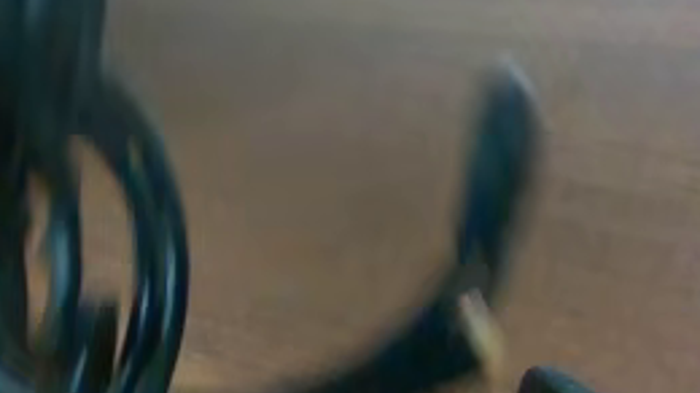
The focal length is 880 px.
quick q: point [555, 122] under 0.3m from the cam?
nope
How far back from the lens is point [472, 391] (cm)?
43.1cm
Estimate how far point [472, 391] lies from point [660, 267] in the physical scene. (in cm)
10.4cm
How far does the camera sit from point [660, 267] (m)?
0.446m
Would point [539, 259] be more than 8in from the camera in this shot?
yep
